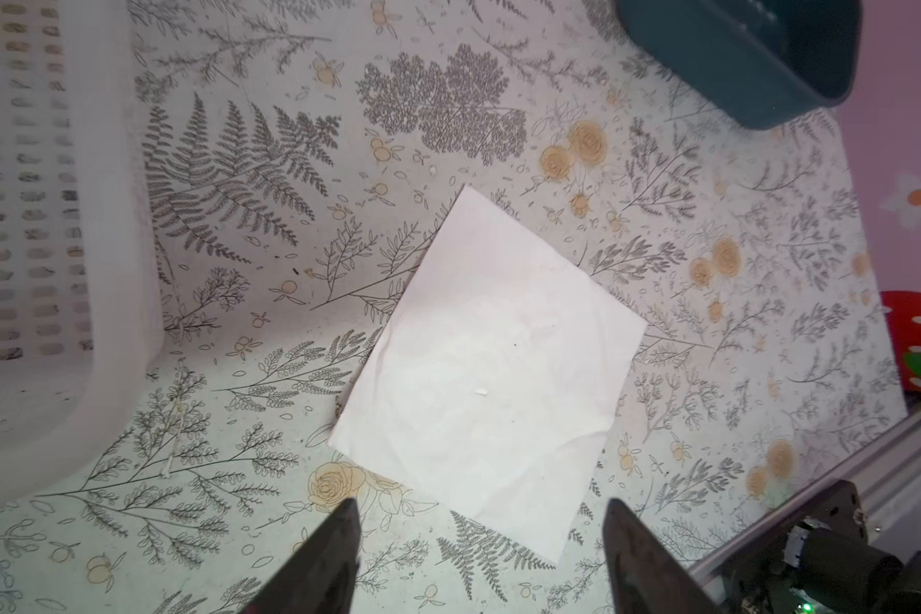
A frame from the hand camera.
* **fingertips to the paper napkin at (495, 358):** 17 cm.
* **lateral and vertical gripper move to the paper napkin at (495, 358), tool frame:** Right 1 cm, down 6 cm.
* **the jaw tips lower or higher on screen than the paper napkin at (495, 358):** Lower.
